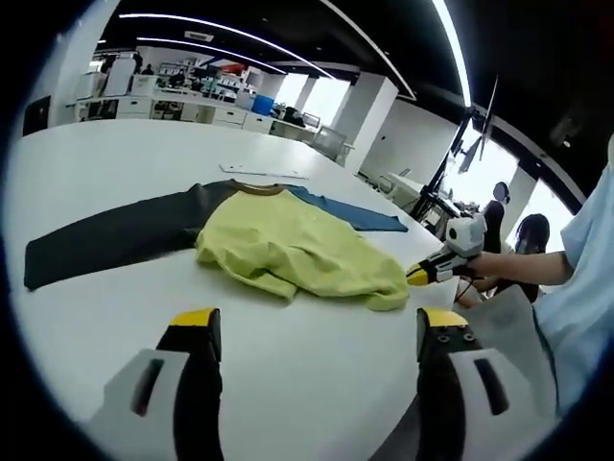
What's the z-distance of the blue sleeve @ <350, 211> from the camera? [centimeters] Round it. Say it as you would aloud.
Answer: Fifty-six centimetres
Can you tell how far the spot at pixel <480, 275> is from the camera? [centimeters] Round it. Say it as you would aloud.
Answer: Thirty-one centimetres
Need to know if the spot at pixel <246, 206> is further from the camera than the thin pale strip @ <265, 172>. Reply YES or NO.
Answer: NO
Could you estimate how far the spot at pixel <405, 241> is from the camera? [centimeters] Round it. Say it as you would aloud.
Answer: Fifty-six centimetres
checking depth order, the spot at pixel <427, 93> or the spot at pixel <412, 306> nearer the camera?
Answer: The spot at pixel <412, 306>
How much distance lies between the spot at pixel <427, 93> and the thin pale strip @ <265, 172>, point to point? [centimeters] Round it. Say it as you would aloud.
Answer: Four hundred seventy-two centimetres
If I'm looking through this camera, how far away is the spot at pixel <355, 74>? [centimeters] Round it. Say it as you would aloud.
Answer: Four hundred seven centimetres
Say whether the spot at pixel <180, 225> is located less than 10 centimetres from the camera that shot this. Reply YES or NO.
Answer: NO
